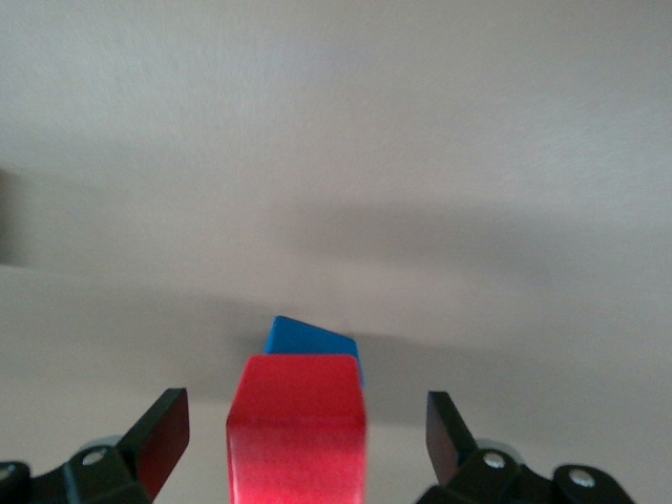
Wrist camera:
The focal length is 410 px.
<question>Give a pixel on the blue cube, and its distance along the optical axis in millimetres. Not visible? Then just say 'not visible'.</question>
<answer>312,339, 228 millimeters</answer>
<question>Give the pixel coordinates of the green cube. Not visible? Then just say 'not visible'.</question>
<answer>not visible</answer>
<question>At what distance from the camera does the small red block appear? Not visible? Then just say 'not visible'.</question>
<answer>152 millimeters</answer>
